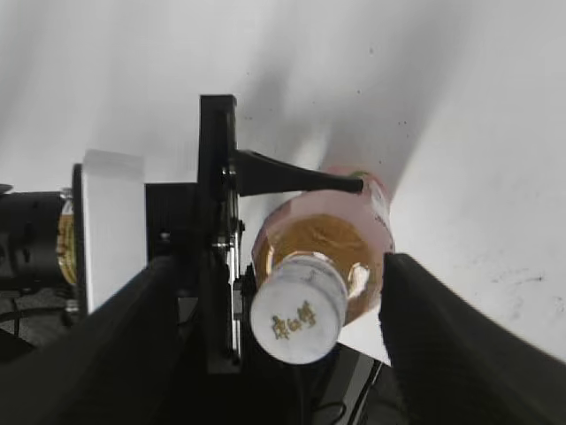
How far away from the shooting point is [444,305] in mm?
89

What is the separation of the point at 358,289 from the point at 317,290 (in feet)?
0.131

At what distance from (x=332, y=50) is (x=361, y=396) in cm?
69.5

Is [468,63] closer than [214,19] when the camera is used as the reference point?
Yes

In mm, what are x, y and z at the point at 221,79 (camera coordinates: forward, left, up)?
(357, 52, 96)

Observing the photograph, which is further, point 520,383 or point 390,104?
point 390,104

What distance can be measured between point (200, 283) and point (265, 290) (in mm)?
97

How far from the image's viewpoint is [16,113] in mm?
403

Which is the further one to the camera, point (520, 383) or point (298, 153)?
point (298, 153)

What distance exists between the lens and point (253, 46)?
0.348m

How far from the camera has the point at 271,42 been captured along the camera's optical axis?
345 millimetres

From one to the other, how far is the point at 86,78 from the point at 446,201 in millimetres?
319

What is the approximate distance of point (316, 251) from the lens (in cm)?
16.9

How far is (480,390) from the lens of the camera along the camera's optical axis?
2.56 inches

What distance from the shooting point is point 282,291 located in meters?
0.134

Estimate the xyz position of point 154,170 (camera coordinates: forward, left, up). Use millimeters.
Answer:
(381, 115, 22)

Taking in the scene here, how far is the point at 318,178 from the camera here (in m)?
0.238
